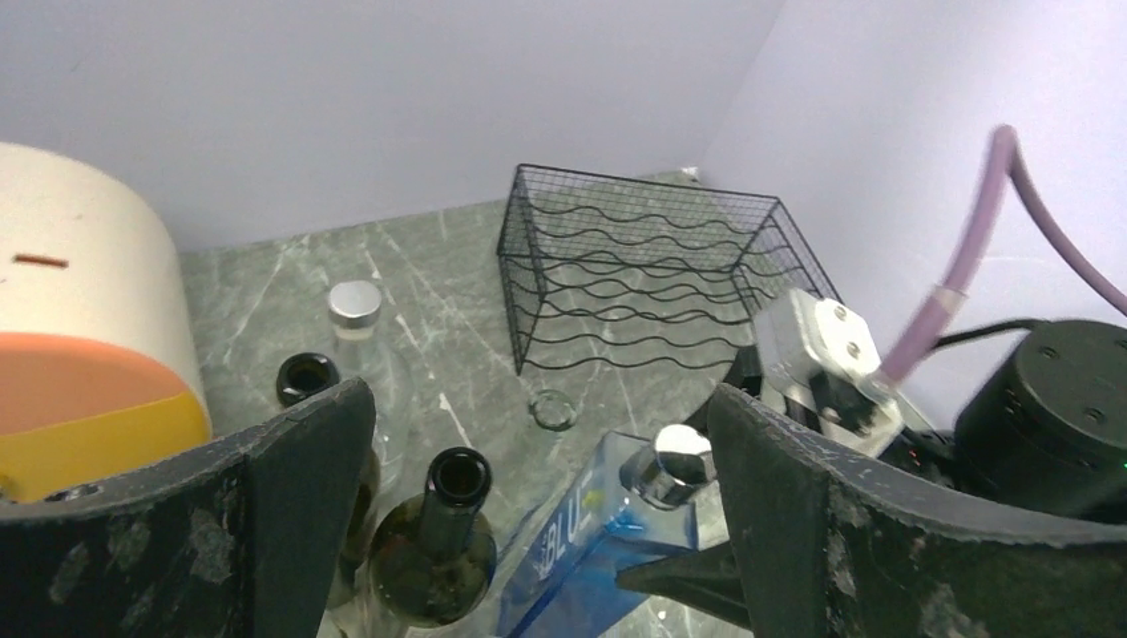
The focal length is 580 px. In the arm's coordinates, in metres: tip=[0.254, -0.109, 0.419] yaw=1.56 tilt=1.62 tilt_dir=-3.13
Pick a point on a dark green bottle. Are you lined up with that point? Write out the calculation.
Dark green bottle: at (444, 533)
Spot straight below the gripper: below the picture
Gap right in the picture: about -0.007 m
Gap up in the picture: about 0.021 m
Picture right, in the arm's axes = (cos(yaw), sin(yaw)) = (cos(1.56), sin(1.56)) = (0.011, 1.000)
Picture up, in the arm's axes = (-sin(yaw), cos(yaw)) = (-1.000, 0.011)
Move = gap right * picture right + gap up * picture up = -0.007 * (0.011, 1.000) + 0.021 * (-1.000, 0.011) = (-0.021, -0.007) m
Goal = tip + move = (0.254, -0.109) + (-0.021, -0.007) = (0.233, -0.116) m
Length of the move = sqrt((-0.021)^2 + (-0.007)^2) = 0.022 m
Lined up (within 0.02 m)? 0.022 >= 0.02, so no
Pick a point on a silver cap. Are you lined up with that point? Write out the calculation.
Silver cap: at (678, 459)
Spot straight below the gripper: below the picture
Gap right in the picture: about 0.096 m
Gap up in the picture: about 0.053 m
Picture right, in the arm's axes = (cos(yaw), sin(yaw)) = (cos(1.56), sin(1.56)) = (0.011, 1.000)
Picture up, in the arm's axes = (-sin(yaw), cos(yaw)) = (-1.000, 0.011)
Move = gap right * picture right + gap up * picture up = 0.096 * (0.011, 1.000) + 0.053 * (-1.000, 0.011) = (-0.052, 0.097) m
Goal = tip + move = (0.254, -0.109) + (-0.052, 0.097) = (0.202, -0.012) m
Length of the move = sqrt((-0.052)^2 + 0.097^2) = 0.110 m
Lined up (within 0.02 m)? 0.110 >= 0.02, so no
